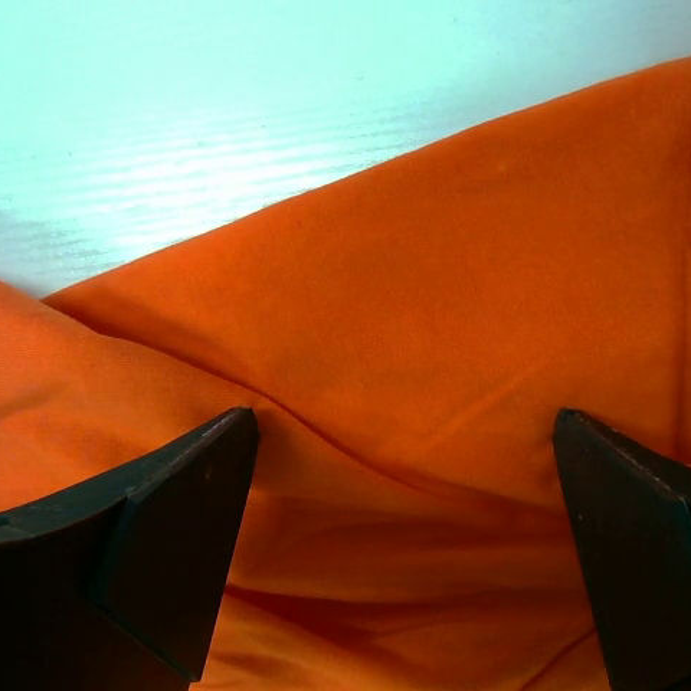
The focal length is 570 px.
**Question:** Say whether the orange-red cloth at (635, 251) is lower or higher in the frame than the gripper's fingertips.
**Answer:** higher

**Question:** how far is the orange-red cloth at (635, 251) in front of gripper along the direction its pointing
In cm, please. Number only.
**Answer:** 2.8

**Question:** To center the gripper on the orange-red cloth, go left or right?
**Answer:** right

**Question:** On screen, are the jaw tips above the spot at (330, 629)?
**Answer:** yes

